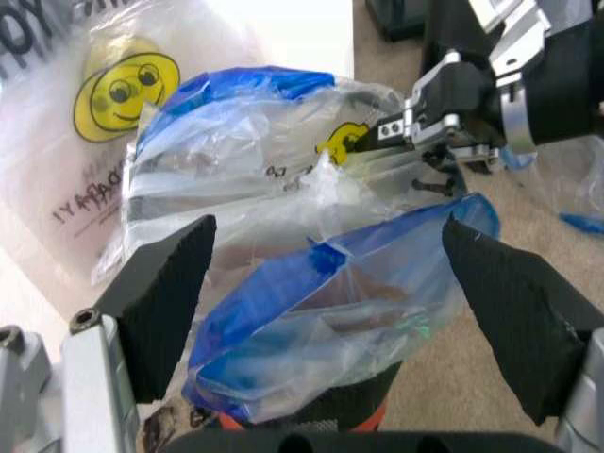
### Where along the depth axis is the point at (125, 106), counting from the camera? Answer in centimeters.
Approx. 36.5 cm

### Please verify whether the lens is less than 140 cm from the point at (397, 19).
Yep

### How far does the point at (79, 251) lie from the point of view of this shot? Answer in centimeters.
Approx. 36.5 cm

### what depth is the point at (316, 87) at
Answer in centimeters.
Approx. 26.0 cm

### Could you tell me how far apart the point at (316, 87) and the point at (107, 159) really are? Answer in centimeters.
Approx. 26.9 cm

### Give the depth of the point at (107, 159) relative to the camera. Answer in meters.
Approx. 0.367 m

